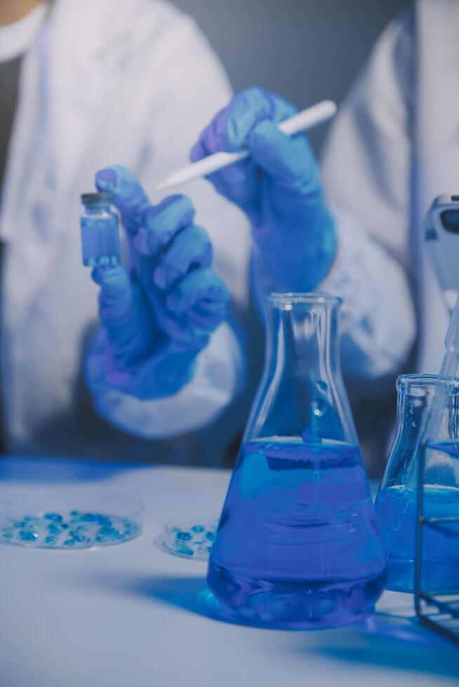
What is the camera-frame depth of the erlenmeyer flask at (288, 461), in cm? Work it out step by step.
Opposite edges: (296, 295), (296, 628)
True size across the view ≈ 21.6 cm
Size in the image = 628 − 295 = 333 px
Focal length ≈ 750 px
Distance = focal length × true size ÷ size in the image = 750 × 21.6 ÷ 333 = 48.6 cm
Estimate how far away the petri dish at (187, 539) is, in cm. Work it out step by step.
Opposite edges: (156, 538), (214, 538)
True size across the view ≈ 5.3 cm
Size in the image = 214 − 156 = 58 px
Distance = focal length × true size ÷ size in the image = 750 × 5.3 ÷ 58 = 68.5 cm
